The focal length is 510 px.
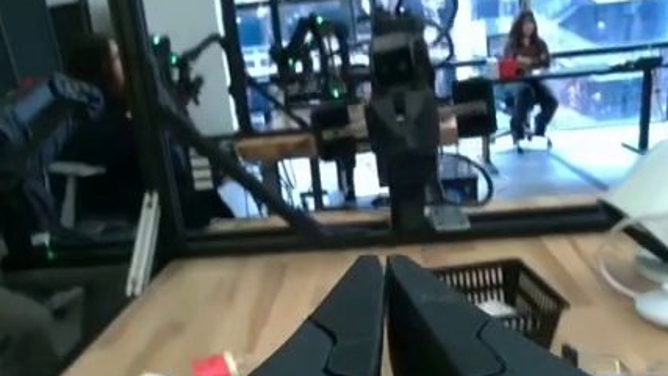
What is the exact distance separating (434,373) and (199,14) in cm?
397.9

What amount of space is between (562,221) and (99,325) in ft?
2.058

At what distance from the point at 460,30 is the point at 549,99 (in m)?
0.937

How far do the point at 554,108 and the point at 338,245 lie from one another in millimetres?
3783

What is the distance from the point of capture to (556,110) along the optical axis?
4.056 metres

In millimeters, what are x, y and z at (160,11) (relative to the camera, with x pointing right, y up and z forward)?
(-1262, 1280, 3734)

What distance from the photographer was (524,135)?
4.084 metres

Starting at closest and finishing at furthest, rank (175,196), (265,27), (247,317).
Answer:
(247,317)
(175,196)
(265,27)

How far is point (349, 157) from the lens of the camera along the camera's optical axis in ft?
1.842

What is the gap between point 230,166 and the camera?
73.7 centimetres

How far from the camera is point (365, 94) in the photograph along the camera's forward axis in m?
0.551

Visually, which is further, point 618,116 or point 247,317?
point 618,116

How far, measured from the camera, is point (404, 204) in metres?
0.719

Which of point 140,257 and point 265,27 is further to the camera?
point 265,27

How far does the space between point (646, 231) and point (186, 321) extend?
510 millimetres

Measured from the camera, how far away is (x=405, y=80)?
0.536 metres

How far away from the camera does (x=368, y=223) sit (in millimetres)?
793

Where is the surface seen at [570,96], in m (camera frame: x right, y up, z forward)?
(1.945, 0.753, 4.155)

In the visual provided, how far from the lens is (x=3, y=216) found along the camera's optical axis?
791 millimetres

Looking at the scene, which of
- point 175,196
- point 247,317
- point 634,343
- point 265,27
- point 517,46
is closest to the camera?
point 634,343

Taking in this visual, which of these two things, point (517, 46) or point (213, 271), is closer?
point (213, 271)

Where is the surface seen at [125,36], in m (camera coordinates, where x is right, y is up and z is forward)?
(-0.285, 0.207, 0.704)

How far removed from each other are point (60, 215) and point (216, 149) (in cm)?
32.3
